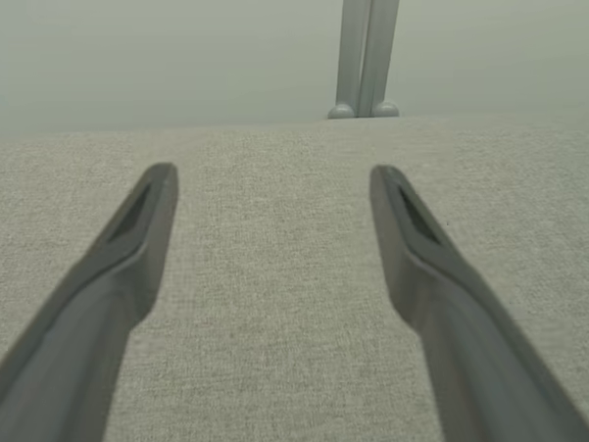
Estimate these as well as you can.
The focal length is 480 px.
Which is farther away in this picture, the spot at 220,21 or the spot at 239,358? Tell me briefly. My answer is the spot at 220,21.
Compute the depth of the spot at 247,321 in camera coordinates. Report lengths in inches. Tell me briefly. About 9.0 in.
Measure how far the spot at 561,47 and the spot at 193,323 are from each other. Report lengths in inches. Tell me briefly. It's about 27.8 in.
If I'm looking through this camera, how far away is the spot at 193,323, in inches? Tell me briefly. Depth: 8.9 in.
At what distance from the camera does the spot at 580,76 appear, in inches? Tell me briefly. It's roughly 28.7 in from the lens.
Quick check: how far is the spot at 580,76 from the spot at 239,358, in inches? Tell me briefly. 29.2 in
